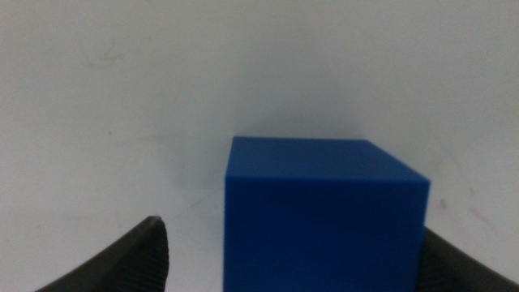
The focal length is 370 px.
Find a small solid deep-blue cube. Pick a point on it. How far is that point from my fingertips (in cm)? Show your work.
Where the fingertips would meet: pixel (276, 246), depth ≈ 11.9 cm
Small solid deep-blue cube: pixel (327, 199), depth ≈ 9.6 cm
Forward = object depth - fingertip depth = 9.6 - 11.9 = -2.3 cm
Right of the fingertips ≈ 1.2 cm
Down from the fingertips ≈ -1.8 cm
Straight-line distance = √(forward² + right² + down²) = √((-2.3)² + 1.2² + (-1.8)²) = 3.2 cm
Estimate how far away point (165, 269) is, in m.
0.118
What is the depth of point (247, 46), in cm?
13.6
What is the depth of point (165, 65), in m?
0.136
